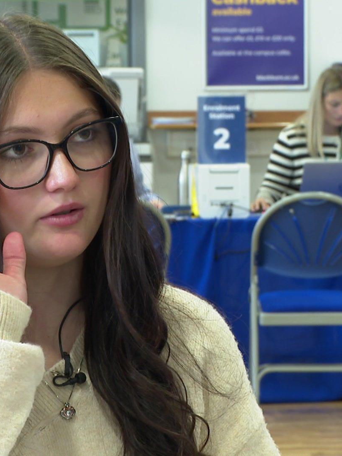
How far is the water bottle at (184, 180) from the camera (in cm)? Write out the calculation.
Endpoints: (185, 149), (182, 205)
Real size: about 30.4 cm
Size in pixels = sqrt((185 - 182)^2 + (205 - 149)^2) = 56 px
Focal length: about 850 px
Distance = focal length * real size / size in pixels = 850 * 30.4 / 56 = 461.4 cm
